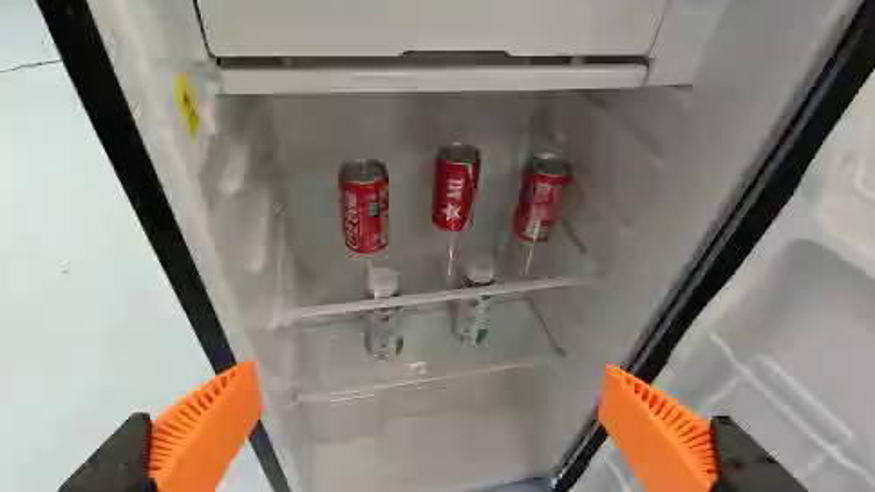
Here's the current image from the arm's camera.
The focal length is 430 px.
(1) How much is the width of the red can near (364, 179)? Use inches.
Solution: 2.0 inches.
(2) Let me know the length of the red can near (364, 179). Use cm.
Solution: 11.1 centimetres.
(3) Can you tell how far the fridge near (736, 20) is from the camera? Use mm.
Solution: 327 millimetres.
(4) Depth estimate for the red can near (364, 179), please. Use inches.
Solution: 18.7 inches.
